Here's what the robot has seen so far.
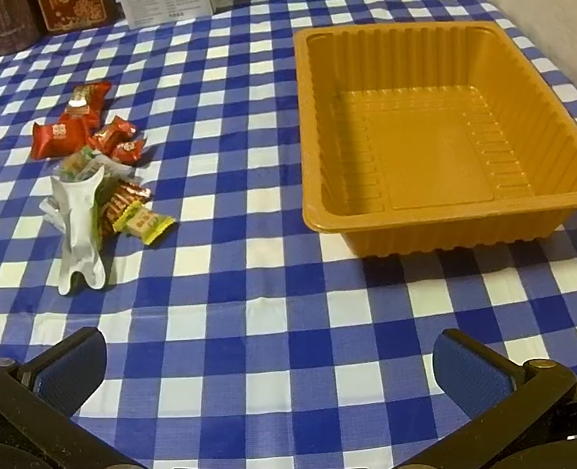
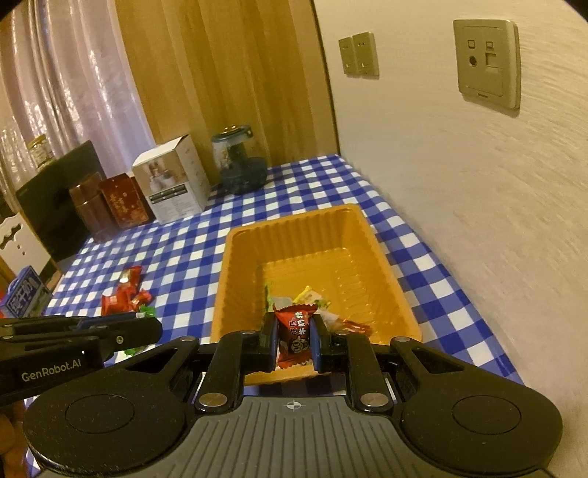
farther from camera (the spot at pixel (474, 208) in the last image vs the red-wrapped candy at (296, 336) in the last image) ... the spot at pixel (474, 208) in the last image
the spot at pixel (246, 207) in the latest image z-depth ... 0.63 m
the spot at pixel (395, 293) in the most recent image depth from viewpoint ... 0.28 m
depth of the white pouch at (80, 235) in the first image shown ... 0.37 m
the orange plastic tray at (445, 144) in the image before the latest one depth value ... 0.43 m
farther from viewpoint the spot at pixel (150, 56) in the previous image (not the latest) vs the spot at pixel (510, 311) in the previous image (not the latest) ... the spot at pixel (150, 56) in the previous image (not the latest)
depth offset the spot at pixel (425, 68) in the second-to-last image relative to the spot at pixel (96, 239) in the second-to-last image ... 0.11 m
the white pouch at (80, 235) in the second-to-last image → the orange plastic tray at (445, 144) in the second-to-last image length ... 0.32 m
